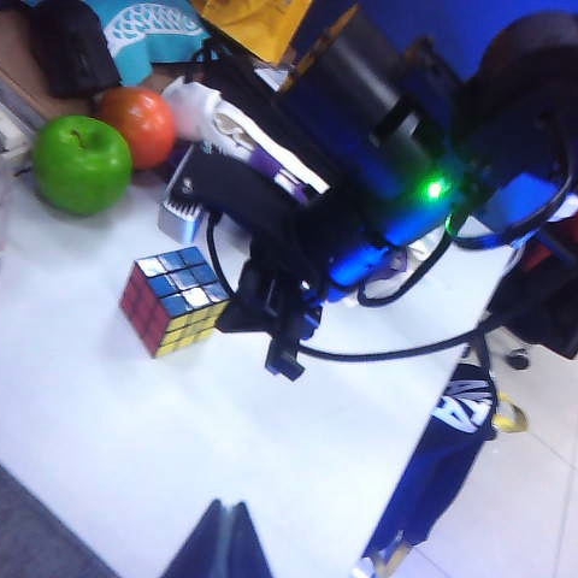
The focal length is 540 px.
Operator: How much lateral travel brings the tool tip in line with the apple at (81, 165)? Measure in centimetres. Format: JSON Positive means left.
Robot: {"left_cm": 15.4}
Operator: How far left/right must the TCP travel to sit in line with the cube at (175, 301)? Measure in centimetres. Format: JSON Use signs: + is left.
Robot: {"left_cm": 7.1}
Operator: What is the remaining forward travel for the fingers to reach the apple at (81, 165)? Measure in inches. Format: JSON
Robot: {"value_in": 14.4}
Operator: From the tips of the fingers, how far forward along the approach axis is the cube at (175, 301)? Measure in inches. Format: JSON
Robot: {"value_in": 11.1}
